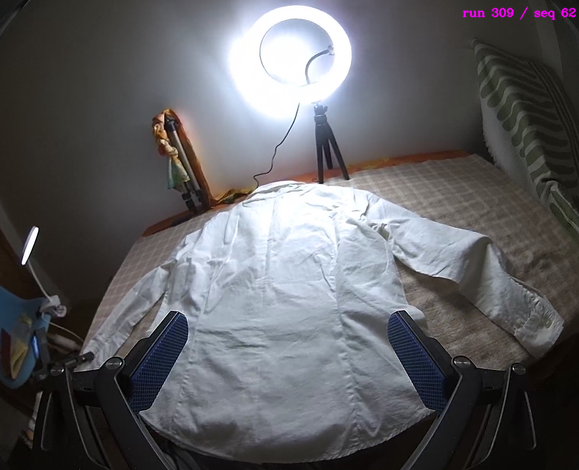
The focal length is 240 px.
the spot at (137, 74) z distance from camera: 471 mm
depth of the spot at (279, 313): 330 mm
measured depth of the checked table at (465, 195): 420 mm
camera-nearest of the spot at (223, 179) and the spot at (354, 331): the spot at (354, 331)
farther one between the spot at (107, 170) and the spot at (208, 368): the spot at (107, 170)
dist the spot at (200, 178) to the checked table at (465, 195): 699 mm
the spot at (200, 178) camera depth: 650 mm
